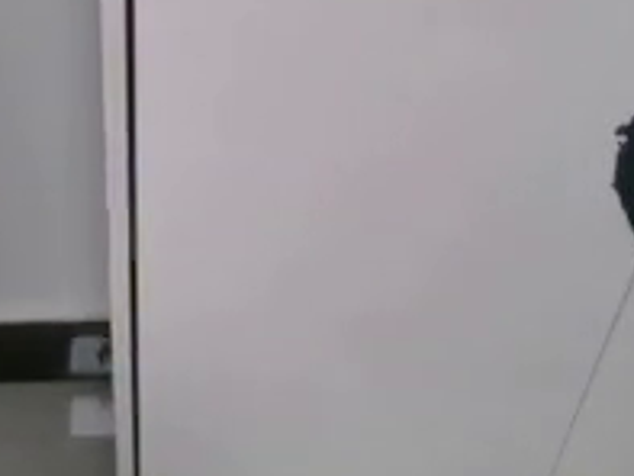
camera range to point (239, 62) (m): 0.372
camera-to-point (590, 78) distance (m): 0.409
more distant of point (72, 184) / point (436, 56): point (72, 184)
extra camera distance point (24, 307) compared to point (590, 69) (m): 0.353
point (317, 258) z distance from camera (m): 0.444
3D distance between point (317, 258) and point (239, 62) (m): 0.104
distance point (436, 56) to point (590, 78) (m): 0.063
